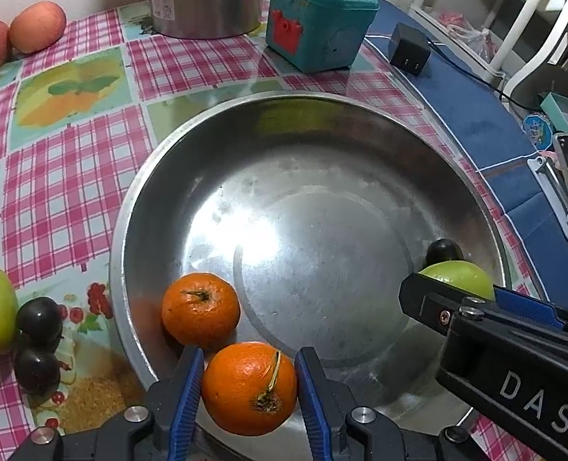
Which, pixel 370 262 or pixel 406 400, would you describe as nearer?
pixel 406 400

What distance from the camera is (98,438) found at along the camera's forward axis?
0.171 ft

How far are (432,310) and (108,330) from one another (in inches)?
6.16

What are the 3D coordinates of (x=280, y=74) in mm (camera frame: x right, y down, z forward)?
(0, -142, 265)

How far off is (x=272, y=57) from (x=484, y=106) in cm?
27.6

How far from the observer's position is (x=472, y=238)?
19.4 centimetres

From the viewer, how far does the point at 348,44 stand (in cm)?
25.5

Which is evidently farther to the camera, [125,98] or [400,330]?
[125,98]

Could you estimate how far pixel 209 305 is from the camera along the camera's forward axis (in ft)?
0.438

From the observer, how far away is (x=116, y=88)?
0.226 metres

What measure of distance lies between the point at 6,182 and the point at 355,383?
0.907 feet

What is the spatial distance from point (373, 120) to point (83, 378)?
0.244 meters

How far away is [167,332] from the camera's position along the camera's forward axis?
0.139 metres

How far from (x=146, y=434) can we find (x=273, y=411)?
0.150 feet

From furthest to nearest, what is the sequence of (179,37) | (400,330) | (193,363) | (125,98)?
(179,37)
(125,98)
(400,330)
(193,363)

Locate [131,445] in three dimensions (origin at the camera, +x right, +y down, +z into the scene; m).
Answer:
(-0.034, 0.048, 0.054)

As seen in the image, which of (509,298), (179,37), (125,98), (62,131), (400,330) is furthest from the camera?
(179,37)

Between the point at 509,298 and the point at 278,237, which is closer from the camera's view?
the point at 509,298

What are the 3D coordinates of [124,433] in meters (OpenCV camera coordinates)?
(-0.036, 0.047, 0.056)

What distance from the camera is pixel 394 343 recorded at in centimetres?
17.0

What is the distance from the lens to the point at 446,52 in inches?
15.44

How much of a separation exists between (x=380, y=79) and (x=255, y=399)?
1.037ft

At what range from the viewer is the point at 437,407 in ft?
0.465
